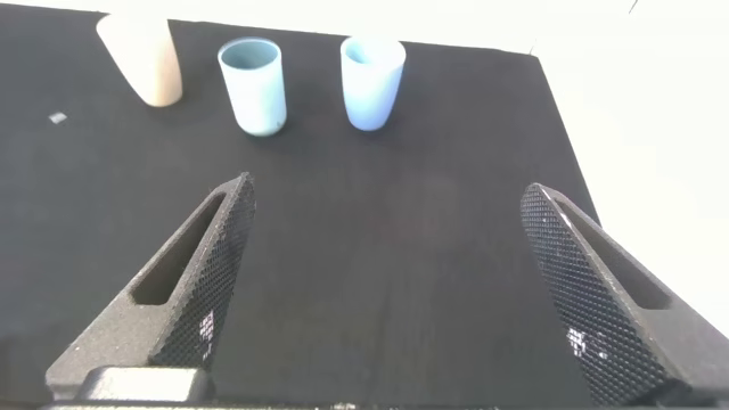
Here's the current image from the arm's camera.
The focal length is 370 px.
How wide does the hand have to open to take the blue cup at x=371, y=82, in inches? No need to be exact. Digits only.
3
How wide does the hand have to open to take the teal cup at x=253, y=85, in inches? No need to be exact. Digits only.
3
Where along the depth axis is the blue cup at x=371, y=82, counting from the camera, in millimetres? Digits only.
437
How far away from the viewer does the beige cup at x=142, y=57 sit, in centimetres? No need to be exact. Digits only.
45
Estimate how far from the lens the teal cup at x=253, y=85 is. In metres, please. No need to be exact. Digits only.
0.42
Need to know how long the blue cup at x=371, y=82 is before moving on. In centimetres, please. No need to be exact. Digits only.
12
